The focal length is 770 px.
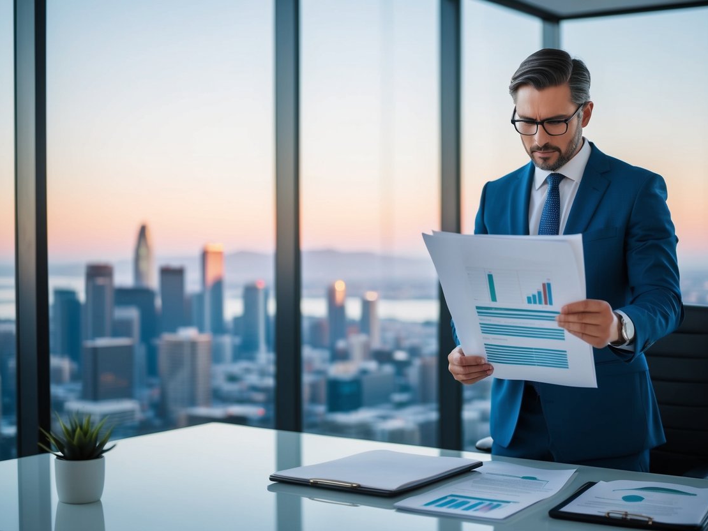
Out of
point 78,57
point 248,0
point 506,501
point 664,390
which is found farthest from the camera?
point 248,0

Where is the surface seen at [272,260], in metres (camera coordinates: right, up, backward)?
(-0.35, 0.02, -3.34)

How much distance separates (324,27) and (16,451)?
7.05 ft

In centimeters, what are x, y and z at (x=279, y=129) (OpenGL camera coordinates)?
(-31, 58, -330)

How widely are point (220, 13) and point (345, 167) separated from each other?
2.84ft

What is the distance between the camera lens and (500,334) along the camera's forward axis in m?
1.63

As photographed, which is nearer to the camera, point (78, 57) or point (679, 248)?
point (78, 57)

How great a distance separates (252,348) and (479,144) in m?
1.66

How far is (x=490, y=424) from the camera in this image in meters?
1.97

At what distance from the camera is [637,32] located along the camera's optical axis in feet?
13.3

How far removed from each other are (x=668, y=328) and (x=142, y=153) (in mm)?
2052

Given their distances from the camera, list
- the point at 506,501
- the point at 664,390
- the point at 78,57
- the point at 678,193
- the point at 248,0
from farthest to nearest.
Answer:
1. the point at 678,193
2. the point at 248,0
3. the point at 78,57
4. the point at 664,390
5. the point at 506,501

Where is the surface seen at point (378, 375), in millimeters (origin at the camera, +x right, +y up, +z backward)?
(119, -541, -3801)

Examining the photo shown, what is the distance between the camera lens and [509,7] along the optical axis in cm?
409

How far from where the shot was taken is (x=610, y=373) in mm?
1810

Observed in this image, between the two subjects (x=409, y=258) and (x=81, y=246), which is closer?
(x=81, y=246)

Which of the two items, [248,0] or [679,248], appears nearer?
[248,0]

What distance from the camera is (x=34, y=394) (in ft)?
8.52

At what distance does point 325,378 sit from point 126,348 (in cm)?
100

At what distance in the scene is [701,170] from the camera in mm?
3966

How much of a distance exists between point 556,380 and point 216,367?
1853 mm

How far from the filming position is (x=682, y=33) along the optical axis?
4002 millimetres

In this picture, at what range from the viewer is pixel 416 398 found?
12.8ft
